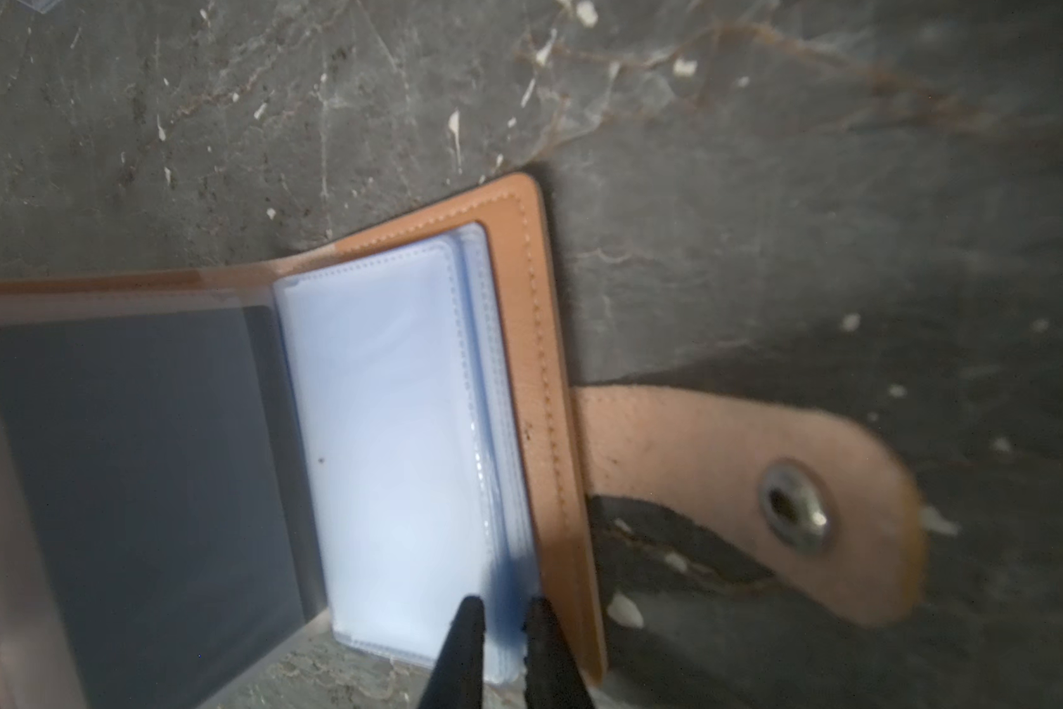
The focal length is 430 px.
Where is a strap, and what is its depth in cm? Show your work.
Position in the image: (677, 448)
Endpoints: (724, 539), (788, 407)
Apparent size = √((788 - 724)² + (539 - 407)²) = 147 px
True size ≈ 2.6 cm
Depth = focal length · true size / apparent size = 430 · 2.6 / 147 = 7.6 cm
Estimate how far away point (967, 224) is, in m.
0.060
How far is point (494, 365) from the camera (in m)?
0.090
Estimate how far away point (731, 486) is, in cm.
7.9
